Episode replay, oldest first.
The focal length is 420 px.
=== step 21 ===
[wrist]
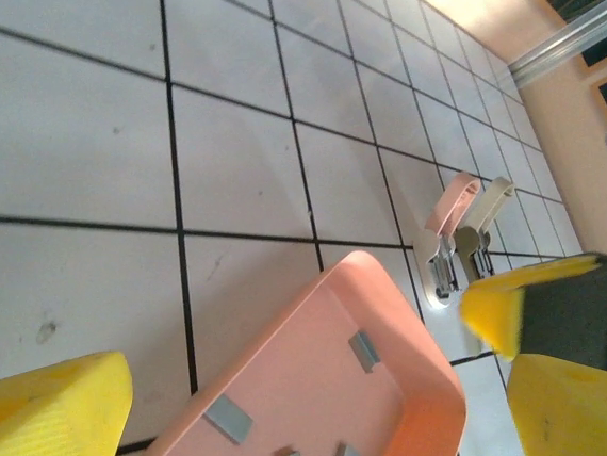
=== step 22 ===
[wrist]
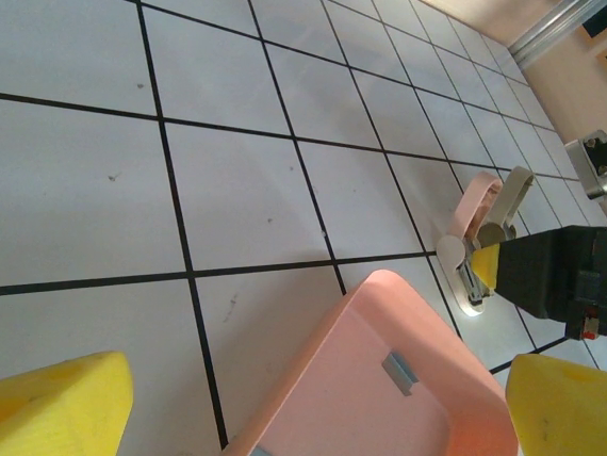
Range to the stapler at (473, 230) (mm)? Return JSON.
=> {"answer_mm": 339}
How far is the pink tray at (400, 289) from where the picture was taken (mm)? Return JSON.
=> {"answer_mm": 243}
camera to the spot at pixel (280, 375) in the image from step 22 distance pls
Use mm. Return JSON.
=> {"answer_mm": 222}
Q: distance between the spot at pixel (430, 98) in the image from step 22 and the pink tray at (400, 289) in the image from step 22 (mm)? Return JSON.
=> {"answer_mm": 317}
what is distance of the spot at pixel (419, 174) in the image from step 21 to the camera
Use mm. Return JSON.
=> {"answer_mm": 422}
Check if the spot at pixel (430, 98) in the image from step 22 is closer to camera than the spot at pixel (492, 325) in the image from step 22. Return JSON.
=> {"answer": false}
